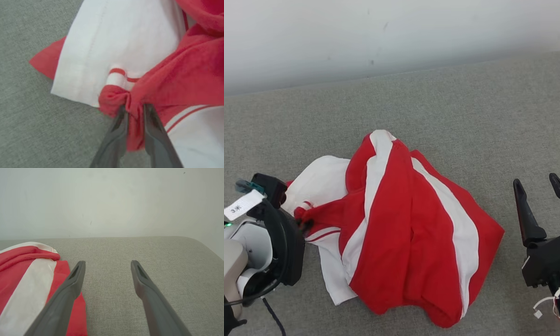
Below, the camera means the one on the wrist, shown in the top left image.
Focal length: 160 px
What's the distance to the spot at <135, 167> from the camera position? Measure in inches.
Looks like 4.1 in.
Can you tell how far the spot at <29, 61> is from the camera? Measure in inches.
Close to 5.0 in.
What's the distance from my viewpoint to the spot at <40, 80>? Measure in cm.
Estimated at 12.3 cm.
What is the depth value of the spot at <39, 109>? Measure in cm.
About 11.6 cm from the camera.
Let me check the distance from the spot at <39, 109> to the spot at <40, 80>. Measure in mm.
I'd say 21 mm.
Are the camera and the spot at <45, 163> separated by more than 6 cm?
yes
